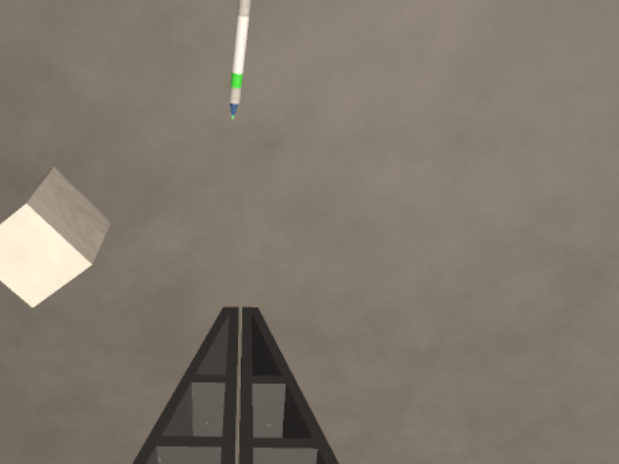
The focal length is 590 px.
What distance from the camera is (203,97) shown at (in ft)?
1.217

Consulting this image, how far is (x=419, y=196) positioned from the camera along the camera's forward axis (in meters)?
0.421

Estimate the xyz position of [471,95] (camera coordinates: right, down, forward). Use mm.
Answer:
(103, -88, 387)

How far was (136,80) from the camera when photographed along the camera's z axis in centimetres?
36.1

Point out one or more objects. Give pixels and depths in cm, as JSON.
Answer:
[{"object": "cube", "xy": [41, 238], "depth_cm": 35.0}, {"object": "pen", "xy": [241, 38], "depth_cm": 34.8}]

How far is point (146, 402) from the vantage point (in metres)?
0.498

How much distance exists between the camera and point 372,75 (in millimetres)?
374

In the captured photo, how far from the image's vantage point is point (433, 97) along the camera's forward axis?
0.385 m

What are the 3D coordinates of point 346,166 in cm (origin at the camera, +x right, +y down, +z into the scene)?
(2.4, -4.5, 40.4)

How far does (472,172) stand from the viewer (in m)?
0.415

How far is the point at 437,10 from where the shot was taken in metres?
0.358
